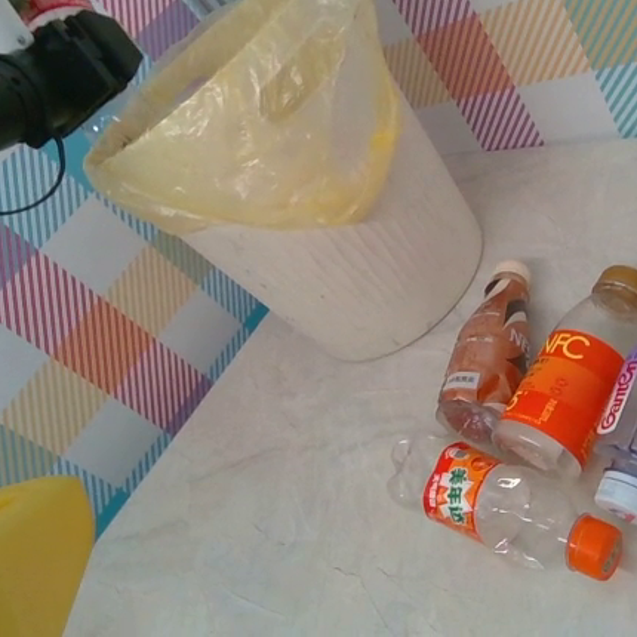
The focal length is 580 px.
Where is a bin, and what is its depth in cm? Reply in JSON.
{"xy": [348, 265], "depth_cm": 48.3}
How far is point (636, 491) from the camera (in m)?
0.313
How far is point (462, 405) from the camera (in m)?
0.398
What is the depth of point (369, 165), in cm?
43.9
